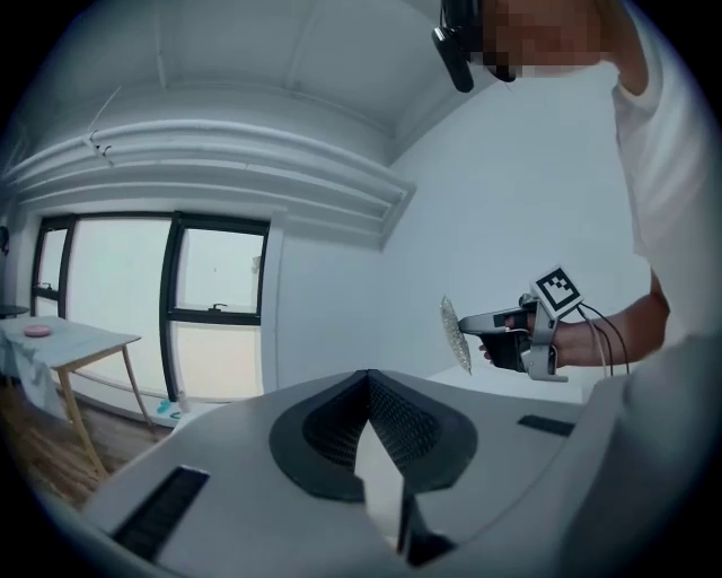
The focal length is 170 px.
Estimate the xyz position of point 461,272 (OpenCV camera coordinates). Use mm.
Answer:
(569, -85, 905)

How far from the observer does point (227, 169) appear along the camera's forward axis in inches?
36.33

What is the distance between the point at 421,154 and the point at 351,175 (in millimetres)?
665

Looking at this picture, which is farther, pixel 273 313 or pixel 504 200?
pixel 273 313

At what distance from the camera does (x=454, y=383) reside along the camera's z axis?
608mm

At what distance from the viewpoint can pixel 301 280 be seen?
1291 mm

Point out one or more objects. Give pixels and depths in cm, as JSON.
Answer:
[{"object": "scrubber", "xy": [454, 333], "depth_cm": 24.7}]

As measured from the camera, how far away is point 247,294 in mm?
1330

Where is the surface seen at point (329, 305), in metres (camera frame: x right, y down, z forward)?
(-0.278, 0.150, 1.390)

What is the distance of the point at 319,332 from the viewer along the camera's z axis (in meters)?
1.339

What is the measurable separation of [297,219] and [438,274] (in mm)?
1155

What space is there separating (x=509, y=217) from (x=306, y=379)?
1.736 meters

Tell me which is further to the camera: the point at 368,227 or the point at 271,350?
the point at 368,227

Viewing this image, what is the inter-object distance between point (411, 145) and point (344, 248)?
1.201m

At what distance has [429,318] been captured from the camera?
1.091 metres

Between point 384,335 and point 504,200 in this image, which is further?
point 384,335

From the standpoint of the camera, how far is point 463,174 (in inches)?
34.62

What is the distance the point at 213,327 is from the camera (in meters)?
1.161
